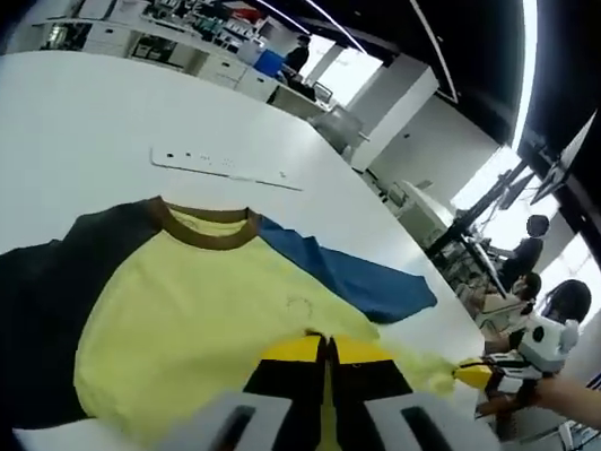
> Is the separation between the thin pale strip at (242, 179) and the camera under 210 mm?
No
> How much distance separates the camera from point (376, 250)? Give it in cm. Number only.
48.6
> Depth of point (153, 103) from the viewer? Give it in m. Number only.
0.385
